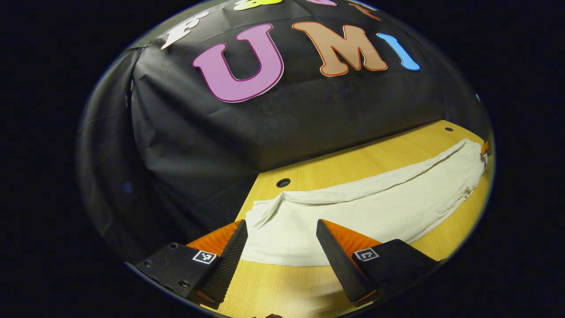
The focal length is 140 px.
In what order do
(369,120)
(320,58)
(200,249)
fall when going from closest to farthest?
(200,249), (320,58), (369,120)

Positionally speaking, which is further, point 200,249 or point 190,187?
point 190,187

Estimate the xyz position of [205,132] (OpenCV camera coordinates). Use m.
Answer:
(-0.312, -0.134, 0.503)

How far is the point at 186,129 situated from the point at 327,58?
619mm

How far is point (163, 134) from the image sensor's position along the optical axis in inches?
18.14

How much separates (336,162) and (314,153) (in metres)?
0.113

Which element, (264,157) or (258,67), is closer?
(258,67)

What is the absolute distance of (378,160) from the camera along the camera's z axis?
39.2cm

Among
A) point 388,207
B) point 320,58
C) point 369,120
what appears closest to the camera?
point 388,207

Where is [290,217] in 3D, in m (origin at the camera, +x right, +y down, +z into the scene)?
(0.020, 0.155, 0.319)

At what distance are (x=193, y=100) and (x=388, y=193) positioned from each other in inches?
28.15

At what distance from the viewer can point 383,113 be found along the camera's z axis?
436 millimetres

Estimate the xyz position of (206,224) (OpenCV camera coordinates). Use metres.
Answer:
(-0.412, 0.384, 0.617)

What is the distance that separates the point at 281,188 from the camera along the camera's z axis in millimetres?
480

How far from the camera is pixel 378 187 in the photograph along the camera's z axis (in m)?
0.287

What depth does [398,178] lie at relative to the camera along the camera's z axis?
27.6 cm

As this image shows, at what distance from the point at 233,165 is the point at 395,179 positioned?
59.7 cm

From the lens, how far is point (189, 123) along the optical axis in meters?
0.469

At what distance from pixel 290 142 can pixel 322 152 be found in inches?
5.57

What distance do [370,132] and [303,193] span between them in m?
0.408

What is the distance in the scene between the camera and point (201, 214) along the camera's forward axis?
616mm

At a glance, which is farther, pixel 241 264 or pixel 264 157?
pixel 264 157

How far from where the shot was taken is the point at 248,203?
1.529 feet
